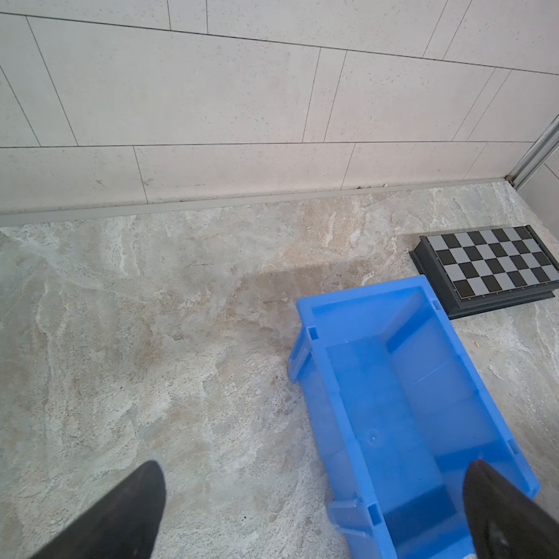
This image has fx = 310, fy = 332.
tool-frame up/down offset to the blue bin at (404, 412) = down: 0.219m
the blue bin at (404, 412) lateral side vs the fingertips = right
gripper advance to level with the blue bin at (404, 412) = 0.215m
